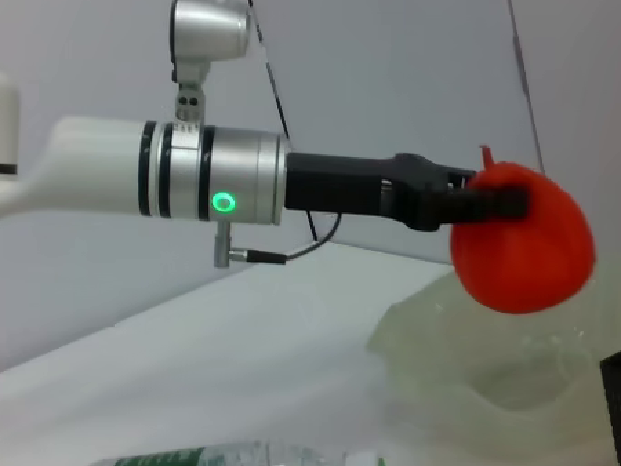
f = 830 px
what is distance of the spot at pixel (485, 14) to the camera
Report lengths in metres.

0.669

How far is the spot at pixel (239, 281) located from the spot at pixel (6, 448)? Report lengths in metres.

0.344

Give me the depth of the spot at pixel (6, 448). Report lengths in metres.

0.693

How far is the spot at pixel (380, 91) from me, looking through this camera? Report lengths in metres.

0.826

From the camera's viewpoint, is the spot at pixel (520, 213) closer in than the spot at pixel (130, 86)? Return a boolean.

True

